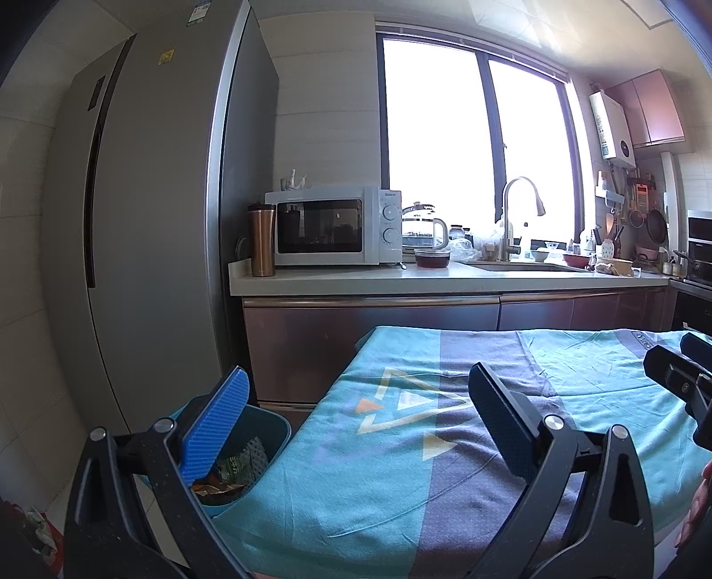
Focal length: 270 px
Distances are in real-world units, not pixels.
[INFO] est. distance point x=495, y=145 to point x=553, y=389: 57.3 in
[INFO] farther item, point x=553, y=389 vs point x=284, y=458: Point x=553, y=389
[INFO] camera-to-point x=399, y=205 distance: 33.5 in
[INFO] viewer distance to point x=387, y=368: 14.8 in
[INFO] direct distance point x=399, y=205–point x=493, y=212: 31.4 in
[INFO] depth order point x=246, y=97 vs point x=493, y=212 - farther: Point x=493, y=212
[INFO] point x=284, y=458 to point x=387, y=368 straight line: 8.1 in
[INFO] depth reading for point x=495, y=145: 49.7 in
